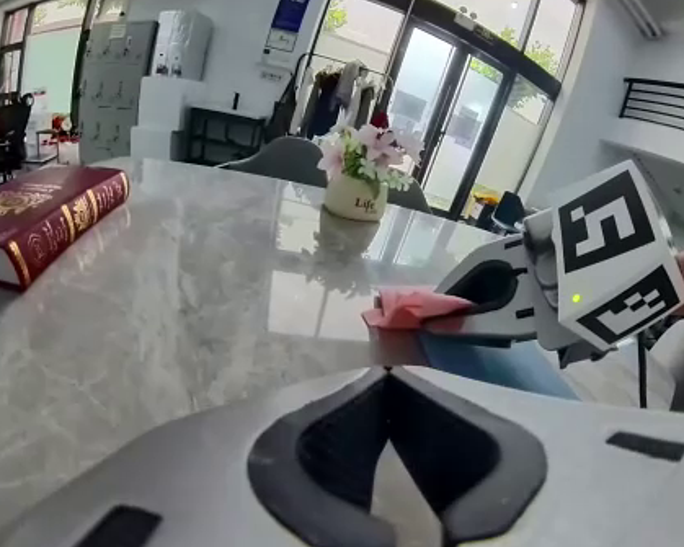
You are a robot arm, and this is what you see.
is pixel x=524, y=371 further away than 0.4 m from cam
No
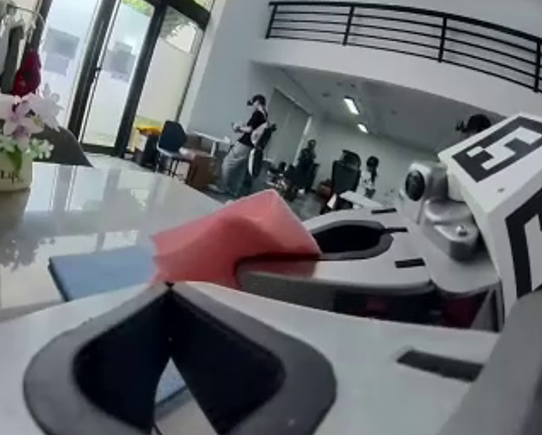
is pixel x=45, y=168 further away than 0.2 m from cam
Yes
